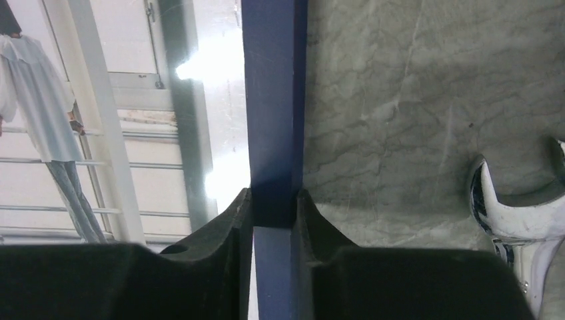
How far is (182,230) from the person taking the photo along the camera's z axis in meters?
0.178

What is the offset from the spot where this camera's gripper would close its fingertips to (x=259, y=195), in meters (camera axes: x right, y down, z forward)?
(-0.007, -0.002, -0.015)

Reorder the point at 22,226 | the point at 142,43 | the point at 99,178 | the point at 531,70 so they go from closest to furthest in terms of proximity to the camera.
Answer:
the point at 531,70 → the point at 142,43 → the point at 99,178 → the point at 22,226

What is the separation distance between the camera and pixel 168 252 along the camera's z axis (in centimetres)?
7.1

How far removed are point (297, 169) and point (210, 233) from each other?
58 mm

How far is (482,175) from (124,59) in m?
0.171

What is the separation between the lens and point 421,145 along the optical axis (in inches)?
4.93

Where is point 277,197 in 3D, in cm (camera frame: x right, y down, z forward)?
(-0.5, 1.8, 13.3)

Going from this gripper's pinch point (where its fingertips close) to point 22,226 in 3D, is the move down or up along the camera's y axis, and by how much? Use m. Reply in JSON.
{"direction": "down", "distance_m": 0.036}

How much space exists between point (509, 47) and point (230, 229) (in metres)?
0.116

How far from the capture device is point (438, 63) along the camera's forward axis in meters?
0.111

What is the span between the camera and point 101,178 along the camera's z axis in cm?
18.1

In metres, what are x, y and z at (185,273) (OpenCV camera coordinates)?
(-0.017, 0.019, 0.047)

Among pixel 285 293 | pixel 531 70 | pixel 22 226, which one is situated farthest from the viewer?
pixel 22 226

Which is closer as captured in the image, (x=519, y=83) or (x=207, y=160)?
(x=519, y=83)

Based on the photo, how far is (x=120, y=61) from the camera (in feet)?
0.464

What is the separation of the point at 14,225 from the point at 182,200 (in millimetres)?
180

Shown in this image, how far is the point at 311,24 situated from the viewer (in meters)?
0.119

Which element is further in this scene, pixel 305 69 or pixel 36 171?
pixel 36 171

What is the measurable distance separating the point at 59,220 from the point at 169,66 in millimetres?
166

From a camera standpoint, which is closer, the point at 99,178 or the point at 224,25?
the point at 224,25

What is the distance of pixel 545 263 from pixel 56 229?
305 mm

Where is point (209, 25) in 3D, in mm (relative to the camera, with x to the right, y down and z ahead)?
(-33, -56, 121)

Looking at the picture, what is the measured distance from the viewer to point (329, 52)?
0.121 m

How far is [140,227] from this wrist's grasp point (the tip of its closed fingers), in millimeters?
103

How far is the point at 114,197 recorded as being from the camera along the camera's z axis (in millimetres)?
184

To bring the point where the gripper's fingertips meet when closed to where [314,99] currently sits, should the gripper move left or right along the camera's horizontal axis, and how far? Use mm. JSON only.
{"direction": "right", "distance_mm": 18}
